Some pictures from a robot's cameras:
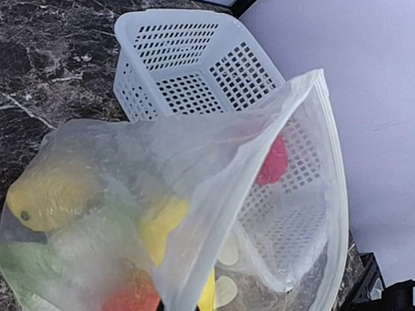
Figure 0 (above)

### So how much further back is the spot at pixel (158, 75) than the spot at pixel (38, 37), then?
approx. 0.097 m

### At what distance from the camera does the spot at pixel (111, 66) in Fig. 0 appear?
approx. 0.407 m

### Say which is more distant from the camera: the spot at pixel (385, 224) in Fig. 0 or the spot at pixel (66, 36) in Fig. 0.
the spot at pixel (385, 224) in Fig. 0

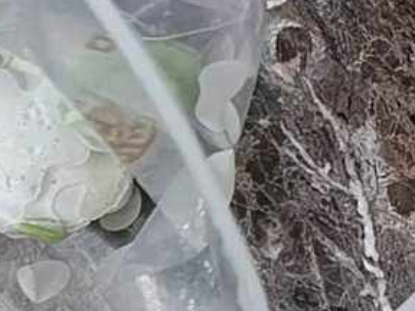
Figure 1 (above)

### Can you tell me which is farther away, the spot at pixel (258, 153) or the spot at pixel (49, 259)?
the spot at pixel (49, 259)

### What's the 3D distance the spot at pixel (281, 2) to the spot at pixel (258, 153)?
approx. 0.082 m

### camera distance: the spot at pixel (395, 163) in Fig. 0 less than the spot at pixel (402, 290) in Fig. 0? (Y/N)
N

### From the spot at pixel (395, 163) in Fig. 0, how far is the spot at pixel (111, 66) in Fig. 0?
approx. 0.617 m

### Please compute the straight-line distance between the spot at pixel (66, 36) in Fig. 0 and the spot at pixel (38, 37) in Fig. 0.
approx. 0.042 m

